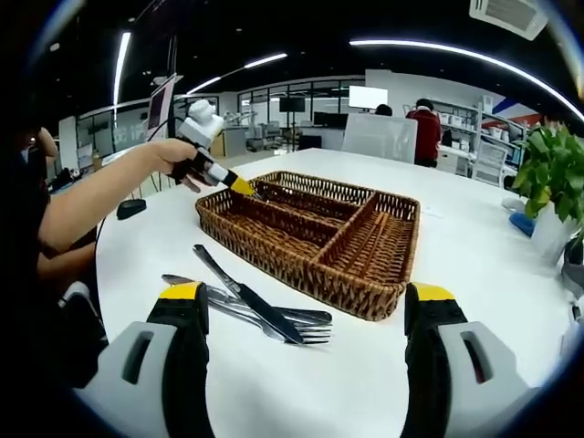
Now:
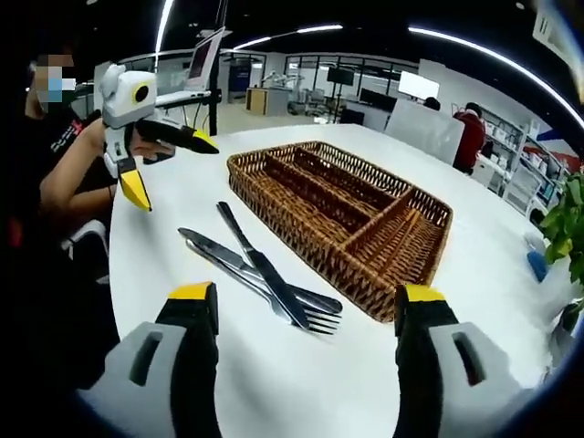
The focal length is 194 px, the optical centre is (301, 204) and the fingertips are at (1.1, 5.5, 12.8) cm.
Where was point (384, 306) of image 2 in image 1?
[370, 304]
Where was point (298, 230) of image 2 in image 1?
[272, 255]
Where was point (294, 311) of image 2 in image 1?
[285, 330]
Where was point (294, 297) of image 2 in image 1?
[283, 317]
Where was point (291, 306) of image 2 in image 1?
[282, 326]
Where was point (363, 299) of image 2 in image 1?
[349, 304]
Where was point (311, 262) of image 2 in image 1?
[291, 282]
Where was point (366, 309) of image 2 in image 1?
[355, 313]
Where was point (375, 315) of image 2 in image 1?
[365, 316]
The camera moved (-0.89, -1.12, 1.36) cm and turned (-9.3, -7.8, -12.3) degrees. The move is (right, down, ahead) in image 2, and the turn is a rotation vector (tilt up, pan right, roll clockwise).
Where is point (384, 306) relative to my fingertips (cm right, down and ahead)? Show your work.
In image 1: (370, 304)
Lens distortion: noticeable, but triangulation still works here
With the camera's turn undone = (370, 304) rotated by (9.3, 7.8, 12.3) degrees = (375, 285)
Shift in y = 285 - 306 = -21 px
Pixels from centre = 285 - 204 = 81 px
Depth = (focal length × move down - pixels from centre × move ahead) / shift = (194 × (-1.12) - 81 × 1.36) / (-21) = (-217.28 - 110.16) / (-21) = -327.44 / (-21) = 15.6 cm
Right of the camera ≈ 8.0 cm
Down from the camera ≈ 9.9 cm
Offset = (right, down, depth) - fingertips = (8.0, 9.9, 15.6) - (1.1, 5.5, 12.8) = (6.9, 4.4, 2.8) cm
Between the fingers? no
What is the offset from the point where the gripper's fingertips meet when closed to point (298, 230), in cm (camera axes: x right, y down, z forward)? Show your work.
In image 1: (272, 255)
Lens distortion: too large to triangulate
Depth by eye ≈ 21.4 cm
Right of the camera = (x - centre x) × depth / focal length = (298 - 301) × 21.4 / 194 = -0.3 cm
Down from the camera = (y - centre y) × depth / focal length = (230 - 204) × 21.4 / 194 = 2.9 cm
Offset = (right, down, depth) - fingertips = (-0.3, 2.9, 21.4) - (1.1, 5.5, 12.8) = (-1.4, -2.6, 8.6) cm
Between the fingers? no
